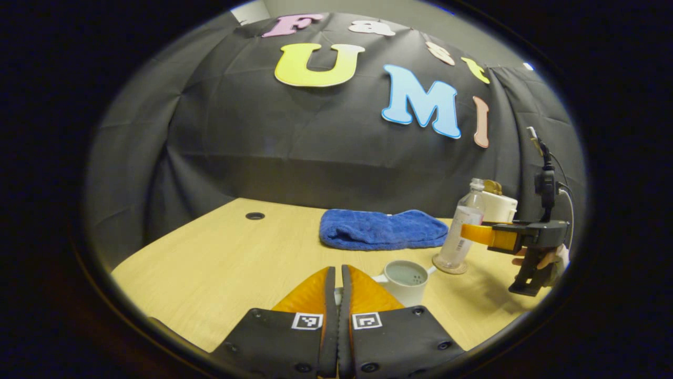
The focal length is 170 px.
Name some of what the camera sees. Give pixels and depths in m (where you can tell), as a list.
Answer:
- teapot (405, 280)
- table (221, 263): 0.221 m

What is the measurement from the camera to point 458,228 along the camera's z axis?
0.837 feet

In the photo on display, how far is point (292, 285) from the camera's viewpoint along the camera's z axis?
21.6 centimetres

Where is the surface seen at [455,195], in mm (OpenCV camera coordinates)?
(525, 8, 611)

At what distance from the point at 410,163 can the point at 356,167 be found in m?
0.208

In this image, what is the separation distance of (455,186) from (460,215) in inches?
18.07

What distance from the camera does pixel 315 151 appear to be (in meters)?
0.552

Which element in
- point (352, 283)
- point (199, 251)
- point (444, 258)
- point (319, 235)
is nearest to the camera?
point (352, 283)

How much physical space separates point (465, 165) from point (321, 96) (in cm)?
68.5

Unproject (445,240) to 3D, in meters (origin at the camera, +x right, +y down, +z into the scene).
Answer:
(0.231, 0.114, 0.289)

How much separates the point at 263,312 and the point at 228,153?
0.620 meters

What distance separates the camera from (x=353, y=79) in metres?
0.502

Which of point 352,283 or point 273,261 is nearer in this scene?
point 352,283

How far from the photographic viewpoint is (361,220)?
1.494ft

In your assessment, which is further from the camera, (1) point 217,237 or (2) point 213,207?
(2) point 213,207

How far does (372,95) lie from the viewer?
52.0 cm

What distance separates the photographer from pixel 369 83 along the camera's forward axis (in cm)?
50.8

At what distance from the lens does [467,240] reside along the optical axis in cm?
24.3
